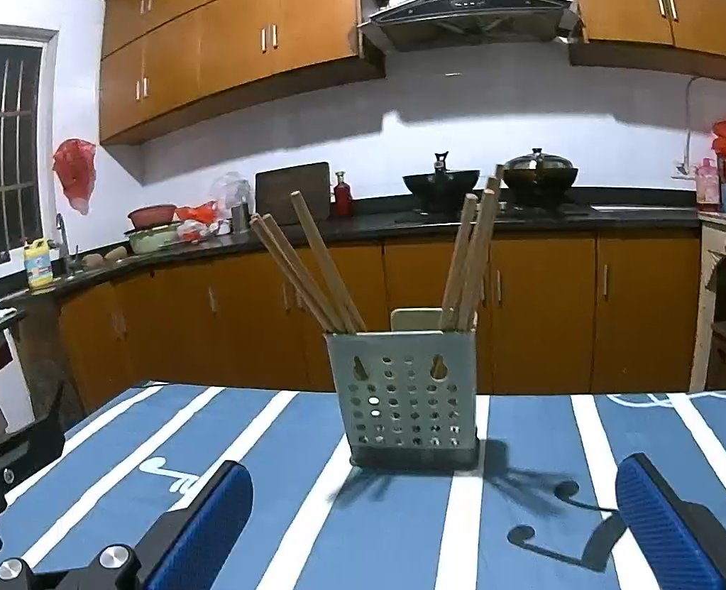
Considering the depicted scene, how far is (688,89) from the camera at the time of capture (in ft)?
4.968

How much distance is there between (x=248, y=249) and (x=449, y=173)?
0.846 meters

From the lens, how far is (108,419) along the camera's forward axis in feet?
1.865

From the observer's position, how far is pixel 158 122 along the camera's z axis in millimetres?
2118

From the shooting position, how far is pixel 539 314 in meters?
1.461

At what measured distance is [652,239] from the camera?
1.267 metres

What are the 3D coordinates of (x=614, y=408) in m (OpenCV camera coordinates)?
(0.294, 0.131, 0.441)

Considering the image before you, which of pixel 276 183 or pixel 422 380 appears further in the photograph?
pixel 276 183

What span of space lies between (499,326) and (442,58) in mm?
1316

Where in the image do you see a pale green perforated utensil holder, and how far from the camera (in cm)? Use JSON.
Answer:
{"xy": [411, 397], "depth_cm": 38.2}

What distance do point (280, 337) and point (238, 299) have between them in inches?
9.64

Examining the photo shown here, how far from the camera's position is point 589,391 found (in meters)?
1.472

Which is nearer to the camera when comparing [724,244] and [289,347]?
[724,244]

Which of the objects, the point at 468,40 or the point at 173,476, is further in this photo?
the point at 468,40

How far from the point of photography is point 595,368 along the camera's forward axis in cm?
144.1

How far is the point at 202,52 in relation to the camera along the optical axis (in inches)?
72.16

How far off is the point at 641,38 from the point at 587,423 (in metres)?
1.664

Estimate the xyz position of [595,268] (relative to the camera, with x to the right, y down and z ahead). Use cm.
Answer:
(79.4, -10.7, 135.8)
